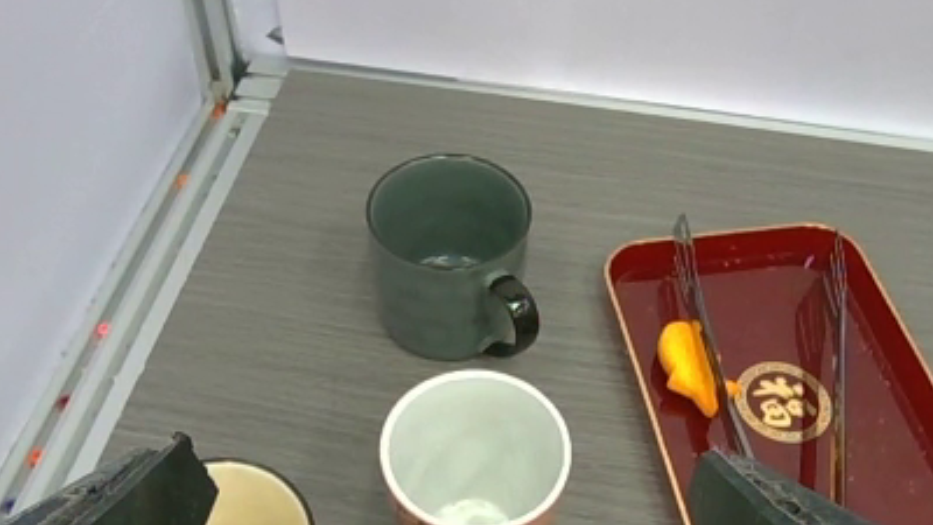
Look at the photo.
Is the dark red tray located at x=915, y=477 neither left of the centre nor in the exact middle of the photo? yes
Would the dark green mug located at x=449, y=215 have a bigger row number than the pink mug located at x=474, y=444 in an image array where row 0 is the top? no
